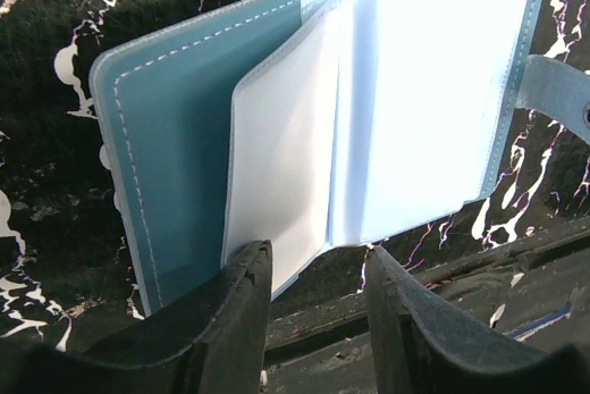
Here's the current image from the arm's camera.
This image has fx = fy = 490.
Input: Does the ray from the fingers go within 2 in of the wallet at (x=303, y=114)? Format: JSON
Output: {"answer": true}
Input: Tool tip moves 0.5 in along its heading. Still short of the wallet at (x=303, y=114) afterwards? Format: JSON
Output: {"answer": true}
